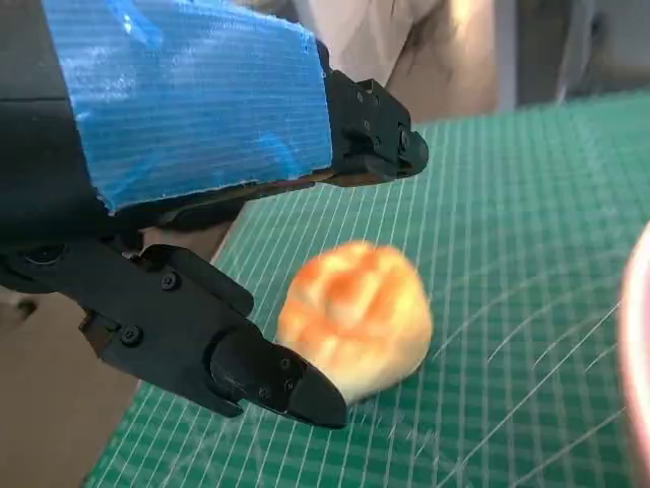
Which is nearest the camera out of the spot at [350, 75] and the bread at [355, 316]?
Answer:
the bread at [355, 316]
closer to camera: the spot at [502, 381] or the spot at [646, 382]?
Answer:
The nearer one is the spot at [646, 382].
Taking depth into account, what's the distance between the bread at [355, 316] and the spot at [538, 220]?
Answer:
They're about 14.1 centimetres apart.
Depth of the spot at [363, 474] from the viewer?
Answer:
That's 16.9 centimetres.
Determine whether the spot at [412, 56] or the spot at [575, 276] is closer to the camera.
Answer:
Pretty sure it's the spot at [575, 276].
depth of the spot at [538, 220]
Answer:
Maybe 24.1 centimetres.
